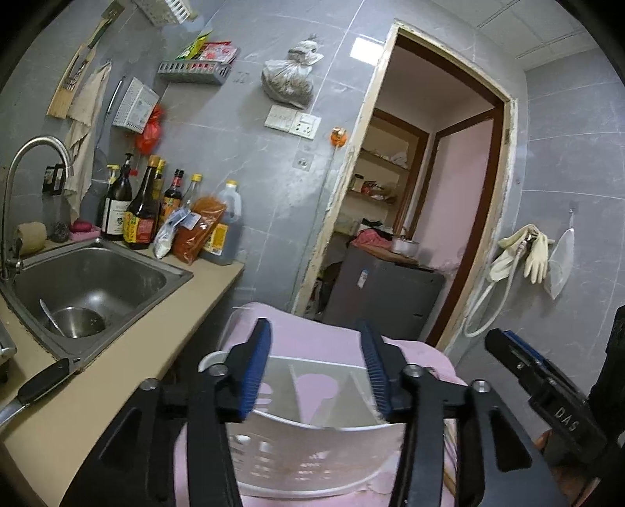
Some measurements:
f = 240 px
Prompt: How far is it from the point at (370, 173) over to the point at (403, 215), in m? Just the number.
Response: 0.49

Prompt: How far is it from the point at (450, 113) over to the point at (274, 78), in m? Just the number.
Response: 1.80

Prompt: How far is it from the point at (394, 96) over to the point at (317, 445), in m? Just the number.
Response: 2.43

